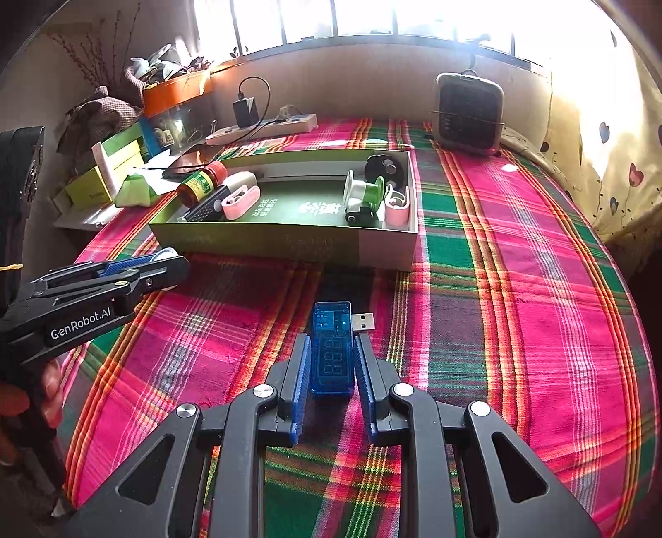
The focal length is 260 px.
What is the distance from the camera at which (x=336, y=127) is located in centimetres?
45.7

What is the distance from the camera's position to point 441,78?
0.27 metres

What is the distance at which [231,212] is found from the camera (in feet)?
0.77

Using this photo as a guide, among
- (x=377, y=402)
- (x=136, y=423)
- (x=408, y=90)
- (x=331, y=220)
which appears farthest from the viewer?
(x=408, y=90)

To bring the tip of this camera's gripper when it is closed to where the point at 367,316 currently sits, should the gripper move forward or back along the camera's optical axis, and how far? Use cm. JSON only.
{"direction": "forward", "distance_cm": 1.9}

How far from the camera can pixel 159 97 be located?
0.41 m

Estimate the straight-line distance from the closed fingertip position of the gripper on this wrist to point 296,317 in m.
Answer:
0.04

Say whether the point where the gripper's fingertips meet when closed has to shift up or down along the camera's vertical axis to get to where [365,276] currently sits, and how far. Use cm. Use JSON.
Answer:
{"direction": "up", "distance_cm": 3.7}

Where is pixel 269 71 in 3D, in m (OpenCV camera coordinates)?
(-0.156, -0.539, 0.490)

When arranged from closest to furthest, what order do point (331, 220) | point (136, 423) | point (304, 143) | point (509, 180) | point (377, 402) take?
point (377, 402), point (136, 423), point (331, 220), point (509, 180), point (304, 143)

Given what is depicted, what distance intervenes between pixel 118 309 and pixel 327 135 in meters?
0.44

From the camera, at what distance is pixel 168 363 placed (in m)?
0.14

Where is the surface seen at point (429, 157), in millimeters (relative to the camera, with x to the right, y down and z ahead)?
(143, -172, 315)

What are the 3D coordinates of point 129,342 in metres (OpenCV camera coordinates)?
(-0.160, 0.052, 0.153)

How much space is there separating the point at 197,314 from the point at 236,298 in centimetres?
3.3

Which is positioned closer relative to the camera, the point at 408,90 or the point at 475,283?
the point at 475,283

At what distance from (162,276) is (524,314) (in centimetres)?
23.9

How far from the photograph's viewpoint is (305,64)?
0.46 metres

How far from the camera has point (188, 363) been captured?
0.462 ft

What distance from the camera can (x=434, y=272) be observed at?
172 millimetres

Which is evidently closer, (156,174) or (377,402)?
(377,402)

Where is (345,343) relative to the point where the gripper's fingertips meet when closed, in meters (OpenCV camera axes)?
(0.007, -0.005, -0.008)

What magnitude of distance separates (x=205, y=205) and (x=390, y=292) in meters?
0.19

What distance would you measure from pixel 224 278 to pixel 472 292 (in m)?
0.19

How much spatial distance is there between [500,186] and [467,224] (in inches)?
4.86

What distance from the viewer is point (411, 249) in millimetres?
159

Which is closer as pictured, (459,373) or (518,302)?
(459,373)
